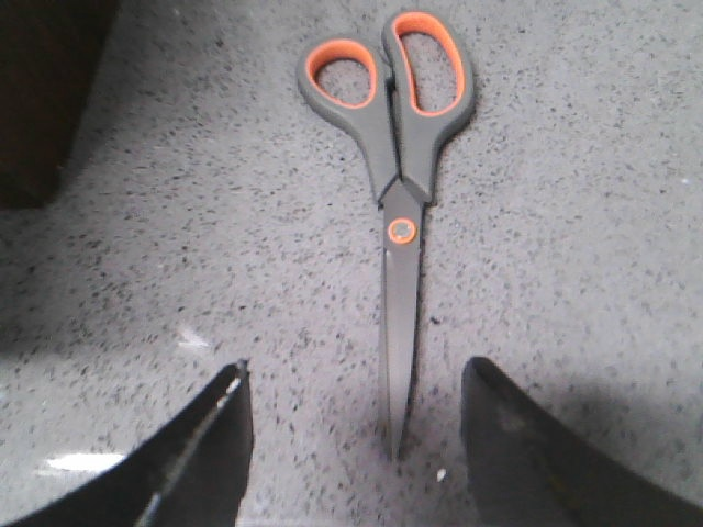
(1) Is it more than 45 cm from the camera to point <517, 104>?
A: No
B: Yes
Solution: A
(2) Point <214, 30> or point <244, 340>: which one is farther away from the camera?
A: point <214, 30>
B: point <244, 340>
Solution: A
(3) how far away is point <290, 440> from the camera in this shot
A: 3.8 cm
B: 1.7 cm
C: 8.4 cm
D: 18.4 cm
Solution: D
(4) Point <244, 340> is how far from point <214, 30>?
A: 7.9 cm
B: 35.9 cm
C: 3.7 cm
D: 16.9 cm
Solution: D
(5) What depth does the camera see point <520, 380> at?
A: 12.2 cm
B: 18.7 cm
C: 28.5 cm
D: 8.0 cm
Solution: B
